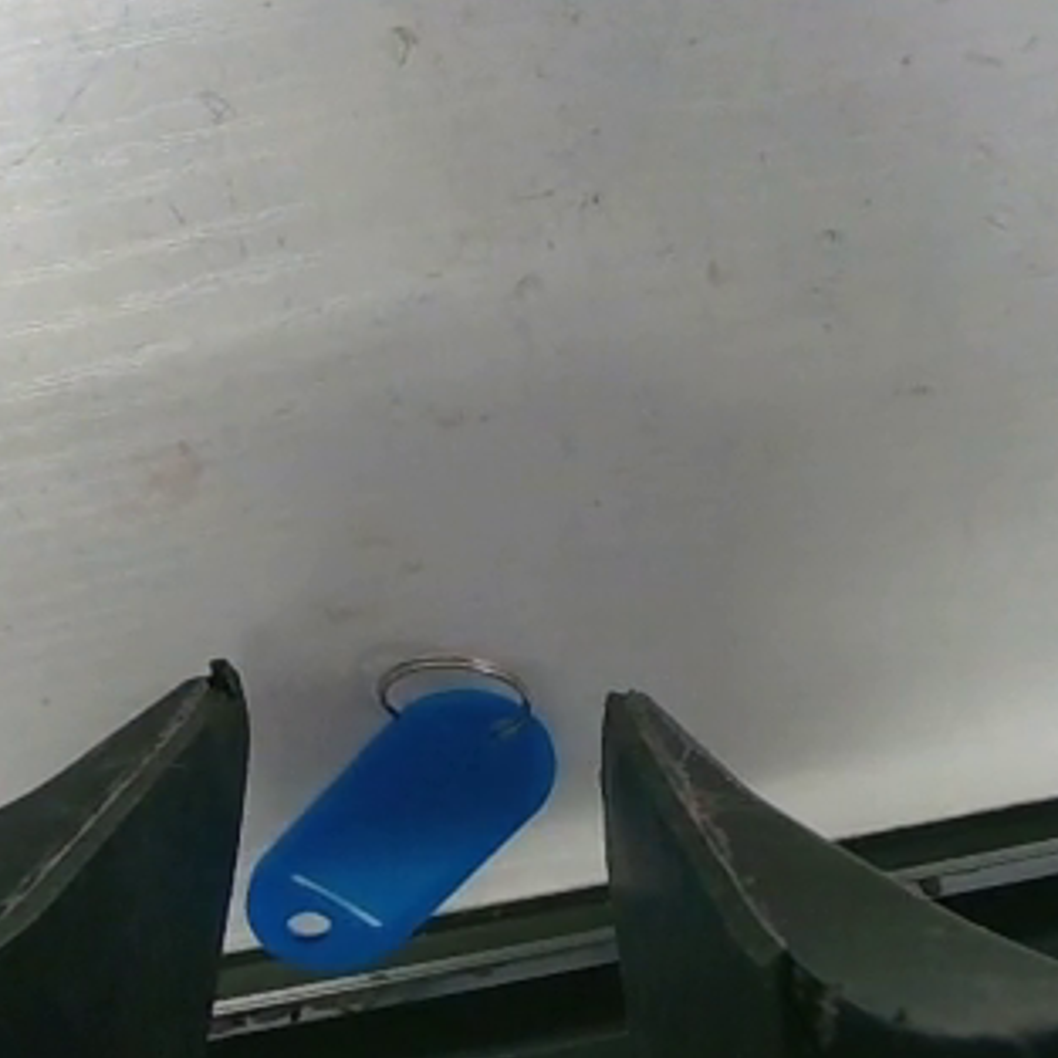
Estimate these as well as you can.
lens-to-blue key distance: 7 in
